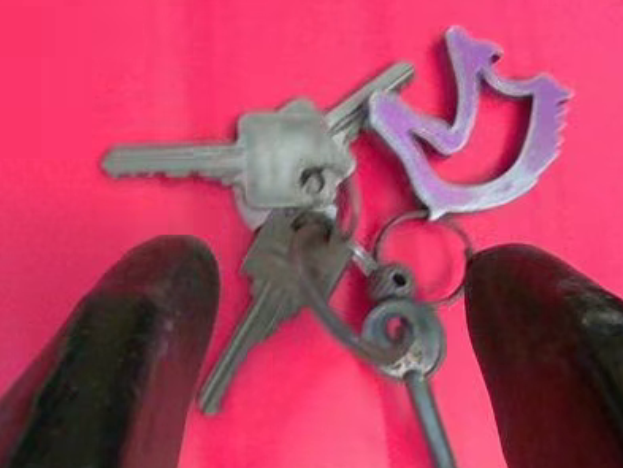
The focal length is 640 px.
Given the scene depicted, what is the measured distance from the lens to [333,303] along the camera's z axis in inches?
5.68

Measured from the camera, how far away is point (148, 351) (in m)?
0.07

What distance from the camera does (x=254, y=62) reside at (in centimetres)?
15.1

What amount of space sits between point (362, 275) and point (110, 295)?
83 mm

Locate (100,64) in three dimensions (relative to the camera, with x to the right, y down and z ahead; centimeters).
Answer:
(-4.6, -3.6, 13.6)

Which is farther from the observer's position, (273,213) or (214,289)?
(273,213)

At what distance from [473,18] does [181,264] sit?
12.6 cm

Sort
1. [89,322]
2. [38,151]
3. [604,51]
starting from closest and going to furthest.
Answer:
1. [89,322]
2. [38,151]
3. [604,51]

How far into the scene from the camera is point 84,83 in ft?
0.44

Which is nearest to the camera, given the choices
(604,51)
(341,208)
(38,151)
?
(38,151)

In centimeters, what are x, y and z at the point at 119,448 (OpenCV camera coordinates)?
(-1.7, 1.9, 5.8)

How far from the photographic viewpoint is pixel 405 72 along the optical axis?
16.3cm

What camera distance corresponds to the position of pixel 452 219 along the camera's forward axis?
0.16 meters

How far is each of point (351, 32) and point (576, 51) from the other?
72 millimetres

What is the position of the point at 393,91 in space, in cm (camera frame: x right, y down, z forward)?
(2.0, -3.6, 16.1)

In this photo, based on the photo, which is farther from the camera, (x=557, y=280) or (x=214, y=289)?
(x=214, y=289)

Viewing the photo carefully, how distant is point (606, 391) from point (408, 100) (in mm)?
112

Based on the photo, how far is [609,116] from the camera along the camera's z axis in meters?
0.19

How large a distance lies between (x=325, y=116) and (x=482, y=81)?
4.9 centimetres

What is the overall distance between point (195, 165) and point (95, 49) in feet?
0.11

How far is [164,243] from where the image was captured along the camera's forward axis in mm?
97

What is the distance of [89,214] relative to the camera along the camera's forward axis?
0.13 metres

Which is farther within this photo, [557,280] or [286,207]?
[286,207]
